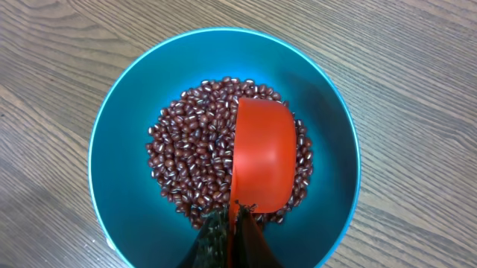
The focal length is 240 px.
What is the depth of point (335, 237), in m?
0.134
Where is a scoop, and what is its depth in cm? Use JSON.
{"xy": [265, 135], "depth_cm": 11.0}
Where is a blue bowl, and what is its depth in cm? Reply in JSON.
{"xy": [212, 53], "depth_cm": 16.9}
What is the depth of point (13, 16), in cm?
29.2
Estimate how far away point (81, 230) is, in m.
0.262
